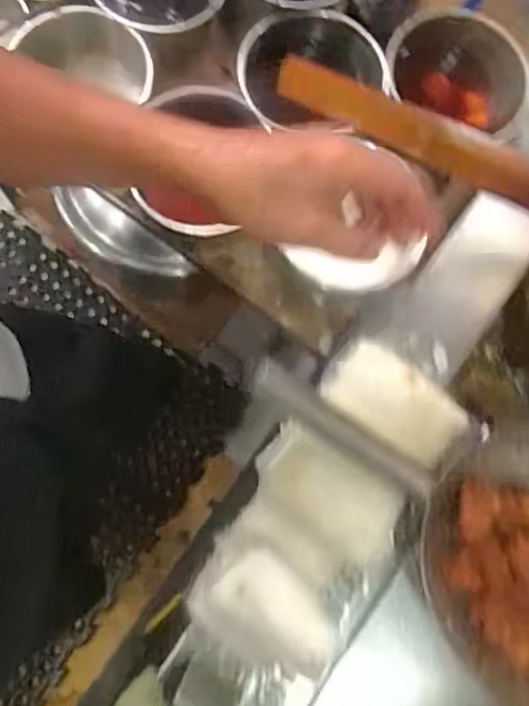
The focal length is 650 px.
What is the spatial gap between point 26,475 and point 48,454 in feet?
0.188

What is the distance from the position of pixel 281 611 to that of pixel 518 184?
37.2 cm

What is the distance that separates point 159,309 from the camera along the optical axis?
4.287ft

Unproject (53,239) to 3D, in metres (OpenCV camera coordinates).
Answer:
(-0.422, -0.227, 1.229)

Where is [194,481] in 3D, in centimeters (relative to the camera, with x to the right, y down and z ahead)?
(-14.6, 23.2, 130.7)

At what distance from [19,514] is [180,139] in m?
1.128

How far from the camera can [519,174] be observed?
0.492 meters

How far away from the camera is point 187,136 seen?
351 millimetres

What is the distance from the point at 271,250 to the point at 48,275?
75.4 centimetres

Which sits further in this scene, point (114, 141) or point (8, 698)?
point (8, 698)

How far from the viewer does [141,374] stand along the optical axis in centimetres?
133.4

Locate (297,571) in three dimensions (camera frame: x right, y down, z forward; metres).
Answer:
(0.020, 0.172, 0.591)

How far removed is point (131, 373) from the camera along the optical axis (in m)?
1.338

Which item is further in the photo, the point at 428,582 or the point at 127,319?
the point at 127,319

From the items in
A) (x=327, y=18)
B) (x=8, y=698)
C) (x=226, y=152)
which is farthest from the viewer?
(x=8, y=698)

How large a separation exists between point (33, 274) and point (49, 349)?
0.161 metres

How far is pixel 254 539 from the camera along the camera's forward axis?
605 mm

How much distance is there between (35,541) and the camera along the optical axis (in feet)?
4.233

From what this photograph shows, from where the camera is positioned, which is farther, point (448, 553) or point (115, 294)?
point (115, 294)

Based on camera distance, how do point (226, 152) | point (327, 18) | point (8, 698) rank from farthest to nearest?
point (8, 698) → point (327, 18) → point (226, 152)

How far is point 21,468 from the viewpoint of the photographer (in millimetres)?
1311

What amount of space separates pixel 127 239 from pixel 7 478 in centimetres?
62.3

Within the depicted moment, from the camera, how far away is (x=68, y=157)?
1.253 feet
